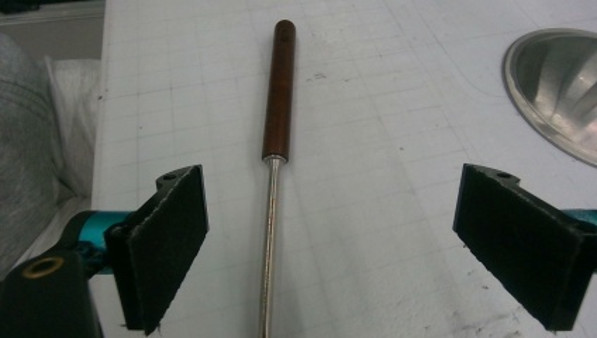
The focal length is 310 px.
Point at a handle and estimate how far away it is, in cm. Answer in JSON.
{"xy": [276, 133], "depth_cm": 19.3}
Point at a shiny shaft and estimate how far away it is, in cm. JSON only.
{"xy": [275, 161], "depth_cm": 19.1}
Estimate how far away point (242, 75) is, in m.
0.235
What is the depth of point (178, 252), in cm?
8.1
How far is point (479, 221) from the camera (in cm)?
8.9
